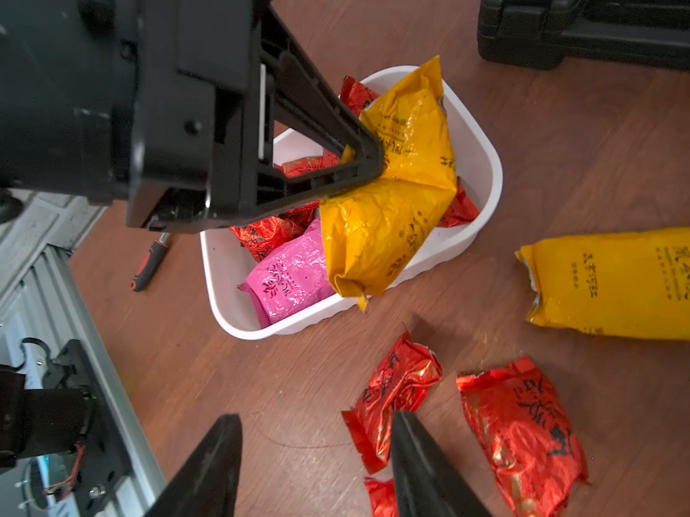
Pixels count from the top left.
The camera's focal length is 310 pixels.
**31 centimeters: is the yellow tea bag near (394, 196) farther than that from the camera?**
No.

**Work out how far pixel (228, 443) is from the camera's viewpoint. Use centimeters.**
8.1 centimeters.

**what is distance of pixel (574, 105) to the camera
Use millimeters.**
275 millimeters.

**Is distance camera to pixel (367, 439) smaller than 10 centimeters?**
No.

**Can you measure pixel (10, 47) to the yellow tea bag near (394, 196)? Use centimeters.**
12.5 centimeters.

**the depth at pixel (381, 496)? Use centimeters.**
20.5 centimeters.

